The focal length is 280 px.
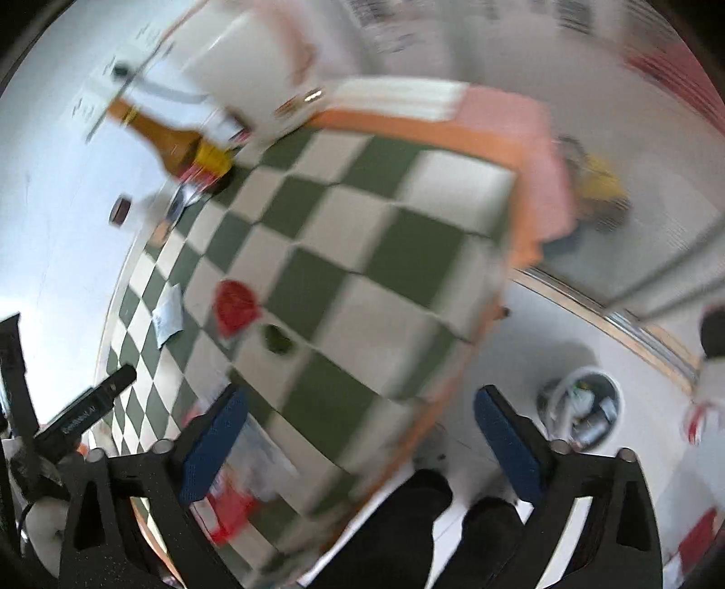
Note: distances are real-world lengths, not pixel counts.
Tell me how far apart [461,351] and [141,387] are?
0.494m

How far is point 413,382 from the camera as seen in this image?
0.694ft

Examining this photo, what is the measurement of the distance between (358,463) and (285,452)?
7.2 centimetres

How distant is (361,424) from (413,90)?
1.228 feet

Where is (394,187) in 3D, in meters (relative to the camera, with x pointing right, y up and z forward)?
(0.032, 0.114, 0.247)

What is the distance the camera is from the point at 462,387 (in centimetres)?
88.1

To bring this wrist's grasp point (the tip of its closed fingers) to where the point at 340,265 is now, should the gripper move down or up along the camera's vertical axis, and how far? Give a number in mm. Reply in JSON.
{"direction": "up", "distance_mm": 75}

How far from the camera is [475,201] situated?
21.4cm

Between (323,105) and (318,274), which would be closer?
(318,274)

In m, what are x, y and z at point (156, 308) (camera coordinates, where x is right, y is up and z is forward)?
(-0.340, 0.000, 0.377)

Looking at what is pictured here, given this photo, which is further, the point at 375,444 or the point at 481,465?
the point at 481,465

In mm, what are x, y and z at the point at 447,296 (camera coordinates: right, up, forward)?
(67, 9, 209)

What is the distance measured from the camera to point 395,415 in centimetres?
21.1

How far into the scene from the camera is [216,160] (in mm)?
323

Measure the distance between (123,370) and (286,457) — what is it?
17.1 cm

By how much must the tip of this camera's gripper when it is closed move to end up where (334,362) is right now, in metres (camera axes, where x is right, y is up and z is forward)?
(-0.023, -0.010, 0.105)

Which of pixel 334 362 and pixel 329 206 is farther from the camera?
pixel 329 206

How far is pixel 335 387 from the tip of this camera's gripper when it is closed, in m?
0.106

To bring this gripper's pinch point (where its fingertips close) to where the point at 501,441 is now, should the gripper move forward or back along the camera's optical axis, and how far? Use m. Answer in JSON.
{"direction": "back", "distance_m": 0.044}

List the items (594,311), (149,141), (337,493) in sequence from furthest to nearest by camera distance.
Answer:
(594,311), (149,141), (337,493)

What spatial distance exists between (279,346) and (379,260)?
12.3cm

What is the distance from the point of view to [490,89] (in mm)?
229

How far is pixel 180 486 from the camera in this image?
0.057 metres

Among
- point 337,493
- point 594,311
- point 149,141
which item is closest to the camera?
point 337,493

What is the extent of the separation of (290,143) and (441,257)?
0.877 feet

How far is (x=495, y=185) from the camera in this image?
0.687 feet

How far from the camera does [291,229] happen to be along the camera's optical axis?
28.5 cm
